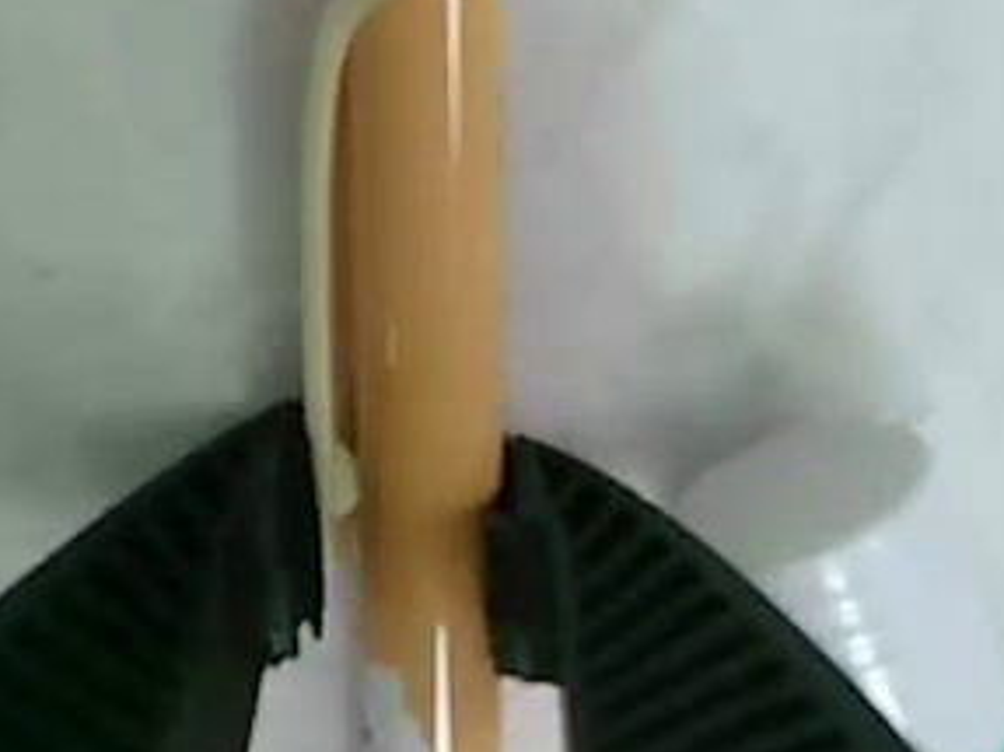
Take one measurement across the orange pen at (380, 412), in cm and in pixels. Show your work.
Actual size ≈ 1.5 cm
Edges: (309, 412), (502, 412)
Apparent size = 502 - 309 = 193 px
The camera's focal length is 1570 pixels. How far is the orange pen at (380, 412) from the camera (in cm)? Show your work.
Depth = focal length · actual size / apparent size = 1570 · 1.5 / 193 = 12.2 cm
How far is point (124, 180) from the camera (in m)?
0.121
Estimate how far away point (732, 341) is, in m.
0.130
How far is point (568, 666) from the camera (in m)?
0.102
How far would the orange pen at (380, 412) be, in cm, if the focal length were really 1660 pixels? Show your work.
Depth = focal length · actual size / apparent size = 1660 · 1.5 / 193 = 12.9 cm
